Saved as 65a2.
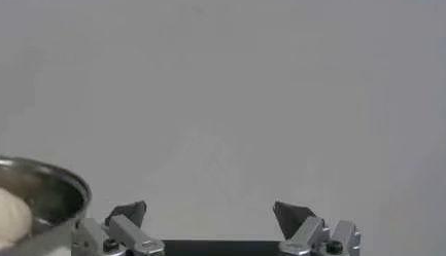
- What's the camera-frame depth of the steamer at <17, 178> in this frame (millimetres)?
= 398
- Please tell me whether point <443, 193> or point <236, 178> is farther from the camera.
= point <236, 178>
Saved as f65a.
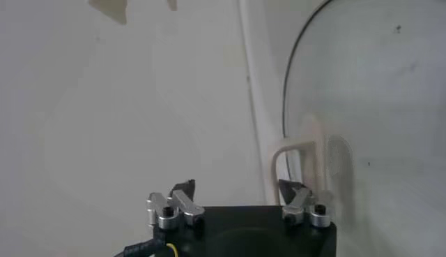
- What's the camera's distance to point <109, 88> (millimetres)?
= 512
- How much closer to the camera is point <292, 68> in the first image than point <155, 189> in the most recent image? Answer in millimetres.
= 75
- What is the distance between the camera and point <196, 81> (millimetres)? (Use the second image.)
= 523
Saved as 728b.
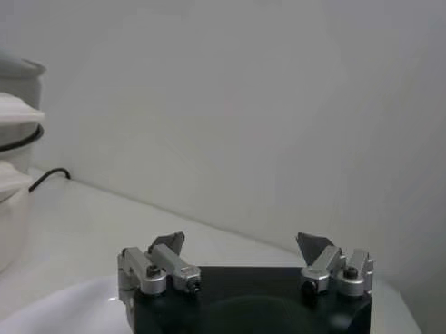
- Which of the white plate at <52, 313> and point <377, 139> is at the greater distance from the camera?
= point <377, 139>
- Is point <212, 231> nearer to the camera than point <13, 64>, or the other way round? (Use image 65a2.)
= point <212, 231>
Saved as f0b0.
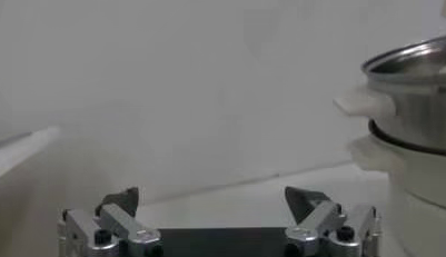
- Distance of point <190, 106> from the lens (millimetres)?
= 719
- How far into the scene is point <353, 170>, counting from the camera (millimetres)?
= 696
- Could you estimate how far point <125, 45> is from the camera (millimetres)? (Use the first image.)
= 571
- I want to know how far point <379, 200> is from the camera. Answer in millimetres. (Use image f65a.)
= 157
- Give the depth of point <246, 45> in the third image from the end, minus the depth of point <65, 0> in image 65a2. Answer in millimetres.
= -111
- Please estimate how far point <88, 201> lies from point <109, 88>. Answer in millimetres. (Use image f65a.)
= 276
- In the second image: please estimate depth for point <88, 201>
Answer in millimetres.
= 548
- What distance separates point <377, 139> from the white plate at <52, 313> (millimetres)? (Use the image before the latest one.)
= 457
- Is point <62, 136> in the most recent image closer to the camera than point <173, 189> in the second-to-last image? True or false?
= False.
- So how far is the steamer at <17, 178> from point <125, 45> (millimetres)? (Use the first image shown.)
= 281
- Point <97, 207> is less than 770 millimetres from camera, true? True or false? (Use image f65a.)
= True.
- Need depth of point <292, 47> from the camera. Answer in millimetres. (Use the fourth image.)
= 692
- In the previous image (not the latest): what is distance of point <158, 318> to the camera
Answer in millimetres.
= 124
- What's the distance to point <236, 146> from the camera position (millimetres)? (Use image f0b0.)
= 737
